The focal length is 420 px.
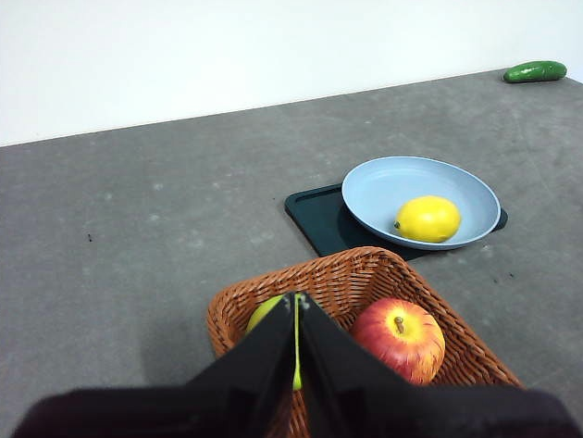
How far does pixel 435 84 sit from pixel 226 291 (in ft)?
2.535

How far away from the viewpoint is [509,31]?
97.8 centimetres

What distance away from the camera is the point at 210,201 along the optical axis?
0.581m

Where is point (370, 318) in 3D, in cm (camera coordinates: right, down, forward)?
(6.3, 7.9, 33.3)

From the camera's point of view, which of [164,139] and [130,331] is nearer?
[130,331]

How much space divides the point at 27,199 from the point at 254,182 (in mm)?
304

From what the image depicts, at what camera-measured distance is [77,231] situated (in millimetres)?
523

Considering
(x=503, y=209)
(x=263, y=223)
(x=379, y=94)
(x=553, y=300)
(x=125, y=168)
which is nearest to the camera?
(x=553, y=300)

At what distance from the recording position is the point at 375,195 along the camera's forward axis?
0.591 m

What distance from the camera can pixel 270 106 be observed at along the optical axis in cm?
82.8

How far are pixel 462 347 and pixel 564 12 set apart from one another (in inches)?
41.39

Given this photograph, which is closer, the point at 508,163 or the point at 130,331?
the point at 130,331

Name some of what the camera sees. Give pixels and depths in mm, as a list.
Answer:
- dark green cucumber [535,71]: 942 mm

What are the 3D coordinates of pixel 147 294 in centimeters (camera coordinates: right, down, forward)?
(-15.2, 8.1, 44.8)

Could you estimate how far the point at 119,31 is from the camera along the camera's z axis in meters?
0.654

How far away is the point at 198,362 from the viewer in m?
0.388

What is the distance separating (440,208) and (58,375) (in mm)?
417

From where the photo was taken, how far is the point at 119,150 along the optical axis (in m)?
0.679
